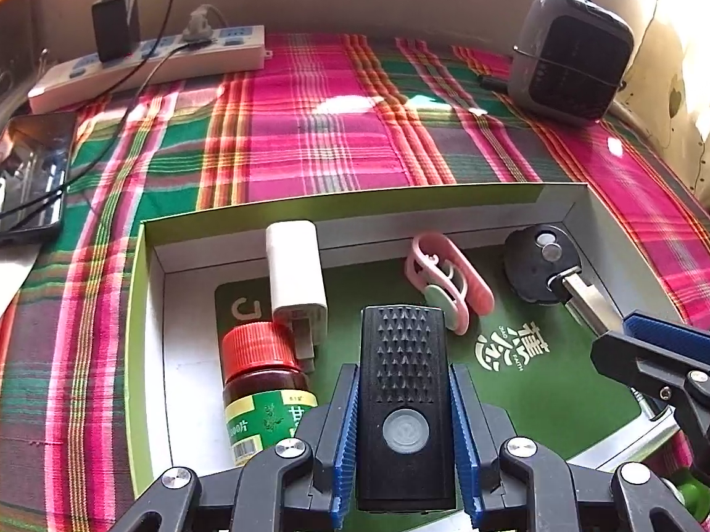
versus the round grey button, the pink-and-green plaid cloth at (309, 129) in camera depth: farther
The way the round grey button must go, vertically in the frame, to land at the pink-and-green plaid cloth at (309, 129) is up.
